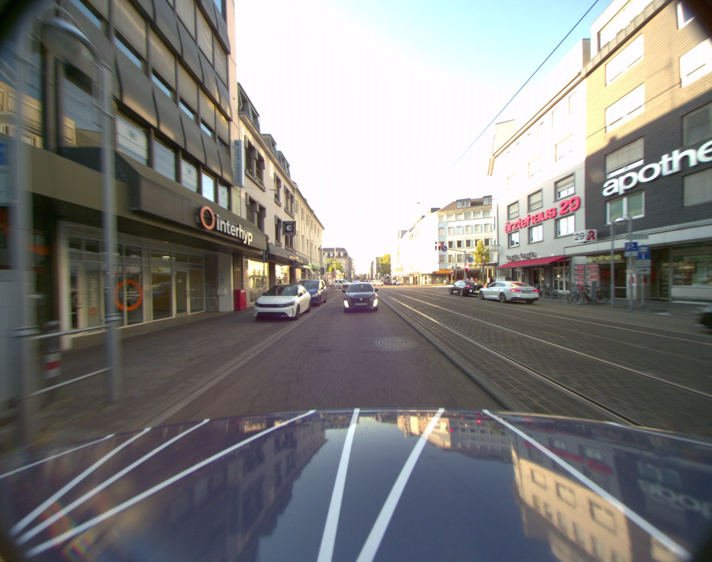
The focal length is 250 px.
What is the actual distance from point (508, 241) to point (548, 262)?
27.0 feet

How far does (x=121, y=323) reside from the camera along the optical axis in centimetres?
858

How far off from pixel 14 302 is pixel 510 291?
17.5 m

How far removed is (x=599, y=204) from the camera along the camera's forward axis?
17.0 meters

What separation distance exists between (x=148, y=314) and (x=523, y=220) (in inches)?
1178

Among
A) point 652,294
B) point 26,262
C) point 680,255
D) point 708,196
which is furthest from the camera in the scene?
point 652,294

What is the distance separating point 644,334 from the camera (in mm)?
6679

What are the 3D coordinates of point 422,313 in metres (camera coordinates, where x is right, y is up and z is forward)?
(2.97, -1.34, 11.39)

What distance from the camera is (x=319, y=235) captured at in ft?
138

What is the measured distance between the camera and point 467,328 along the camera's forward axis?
25.9ft

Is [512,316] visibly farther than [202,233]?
Yes

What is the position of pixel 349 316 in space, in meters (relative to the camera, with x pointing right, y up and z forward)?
(-0.37, -1.53, 11.57)

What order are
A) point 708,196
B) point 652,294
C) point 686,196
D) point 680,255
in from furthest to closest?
point 652,294 > point 680,255 > point 686,196 > point 708,196

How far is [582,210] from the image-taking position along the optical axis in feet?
60.3

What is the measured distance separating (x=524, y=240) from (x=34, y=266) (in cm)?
3100

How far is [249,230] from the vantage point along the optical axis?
11244 millimetres

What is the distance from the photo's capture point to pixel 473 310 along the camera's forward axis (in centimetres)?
1208

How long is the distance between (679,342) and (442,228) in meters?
53.4

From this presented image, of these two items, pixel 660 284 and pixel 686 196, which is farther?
pixel 660 284

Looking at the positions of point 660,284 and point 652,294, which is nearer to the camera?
point 660,284

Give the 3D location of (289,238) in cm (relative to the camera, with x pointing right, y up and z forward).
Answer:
(-646, 429, 2372)

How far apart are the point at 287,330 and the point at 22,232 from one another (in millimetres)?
6402

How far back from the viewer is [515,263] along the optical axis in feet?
82.9
